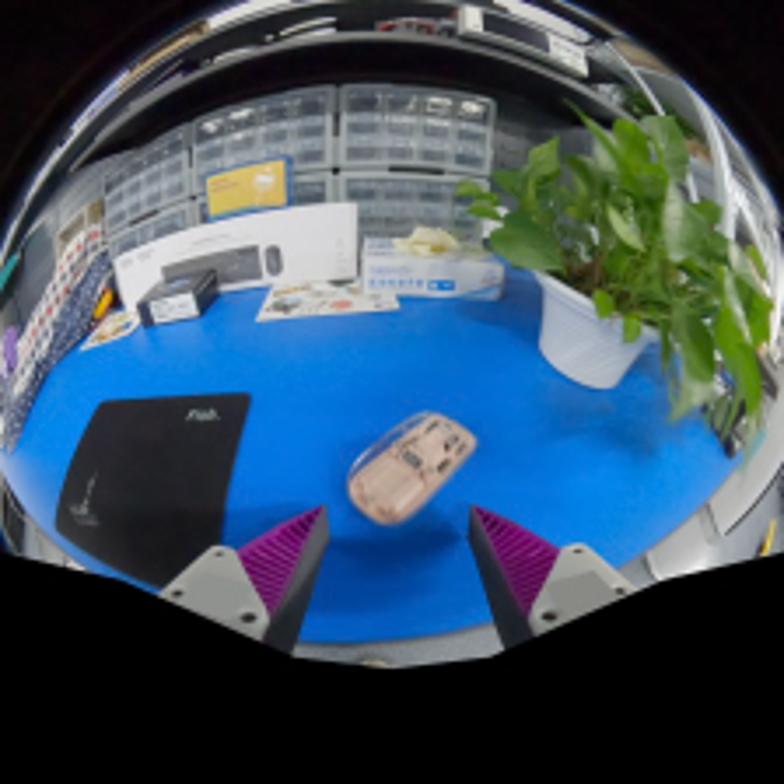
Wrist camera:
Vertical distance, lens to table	0.203 m
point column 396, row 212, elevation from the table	0.114 m
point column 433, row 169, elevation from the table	0.206 m
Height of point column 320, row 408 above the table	0.000 m
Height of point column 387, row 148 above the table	0.246 m
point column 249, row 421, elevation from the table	0.000 m
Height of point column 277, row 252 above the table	0.066 m
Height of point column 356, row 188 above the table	0.165 m
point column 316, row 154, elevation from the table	0.239 m
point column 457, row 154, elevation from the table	0.245 m
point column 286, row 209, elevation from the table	0.142 m
